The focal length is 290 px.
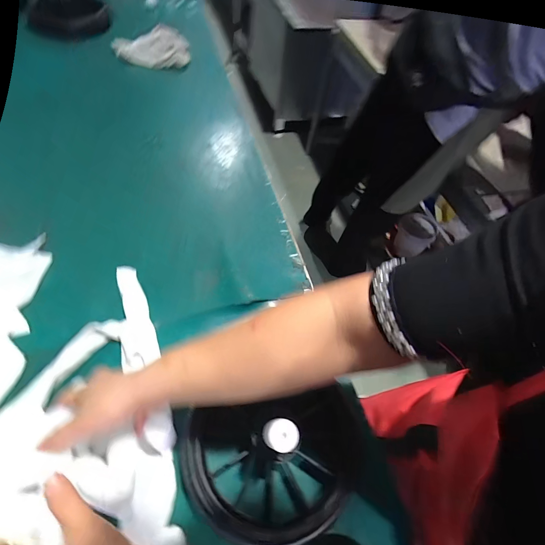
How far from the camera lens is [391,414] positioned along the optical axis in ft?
1.710

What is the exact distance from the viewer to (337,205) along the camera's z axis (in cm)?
136.9

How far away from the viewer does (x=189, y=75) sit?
29.43 inches

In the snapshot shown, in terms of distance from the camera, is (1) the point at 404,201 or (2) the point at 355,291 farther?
(1) the point at 404,201

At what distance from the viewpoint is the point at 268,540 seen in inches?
12.98

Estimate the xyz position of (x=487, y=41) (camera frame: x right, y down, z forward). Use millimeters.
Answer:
(423, -454, 573)

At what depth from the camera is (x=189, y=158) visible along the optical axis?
0.642m

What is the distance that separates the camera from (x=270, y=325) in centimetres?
26.3

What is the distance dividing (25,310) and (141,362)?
0.211 metres

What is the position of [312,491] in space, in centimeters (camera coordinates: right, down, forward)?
(5.3, 28.9, 38.6)

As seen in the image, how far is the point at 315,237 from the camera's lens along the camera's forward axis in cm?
143.3

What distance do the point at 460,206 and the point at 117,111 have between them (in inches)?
42.86

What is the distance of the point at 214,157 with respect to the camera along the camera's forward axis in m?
0.663

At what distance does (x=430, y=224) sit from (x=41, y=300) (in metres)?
1.388

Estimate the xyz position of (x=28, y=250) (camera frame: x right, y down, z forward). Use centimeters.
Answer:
(-41.9, -3.8, 50.0)

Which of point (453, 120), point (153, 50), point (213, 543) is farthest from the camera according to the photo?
point (153, 50)

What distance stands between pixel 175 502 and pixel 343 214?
1292 millimetres

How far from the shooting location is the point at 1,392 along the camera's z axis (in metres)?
0.396

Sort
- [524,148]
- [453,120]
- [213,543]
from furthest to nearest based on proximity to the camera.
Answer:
[524,148] → [453,120] → [213,543]

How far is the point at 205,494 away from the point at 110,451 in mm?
126

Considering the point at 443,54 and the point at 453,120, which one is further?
the point at 453,120

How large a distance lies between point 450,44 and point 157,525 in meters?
0.876

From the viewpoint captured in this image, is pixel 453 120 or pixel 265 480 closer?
pixel 265 480
